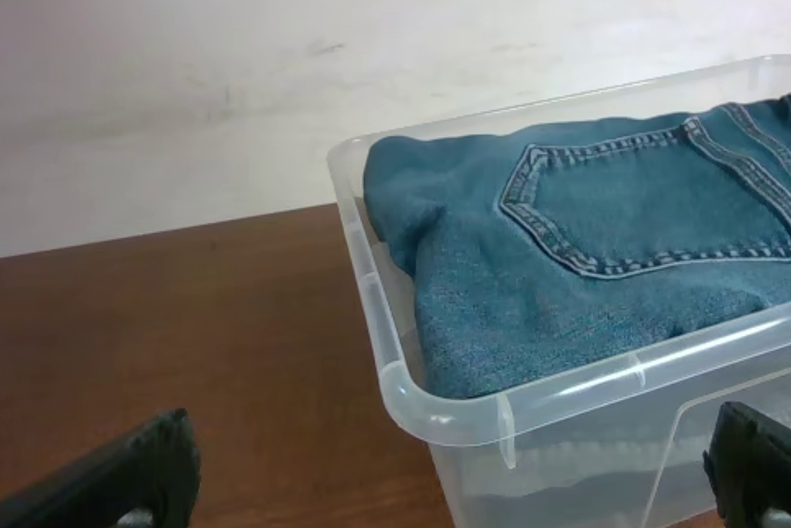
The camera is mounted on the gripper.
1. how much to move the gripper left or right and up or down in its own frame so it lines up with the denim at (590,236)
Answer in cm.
6.9 cm to the right / 4.7 cm down.
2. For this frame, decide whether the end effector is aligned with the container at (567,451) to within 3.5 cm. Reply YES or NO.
NO.
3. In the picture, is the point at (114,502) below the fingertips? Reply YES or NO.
YES.
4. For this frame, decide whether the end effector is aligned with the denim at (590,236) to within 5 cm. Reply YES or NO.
NO.
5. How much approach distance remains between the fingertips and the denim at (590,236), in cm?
18.2 cm.
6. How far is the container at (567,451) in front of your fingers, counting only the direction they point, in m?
0.061 m.
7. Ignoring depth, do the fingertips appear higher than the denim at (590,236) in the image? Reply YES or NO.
NO.
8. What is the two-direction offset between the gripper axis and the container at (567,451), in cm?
3.8 cm to the right / 7.0 cm down.
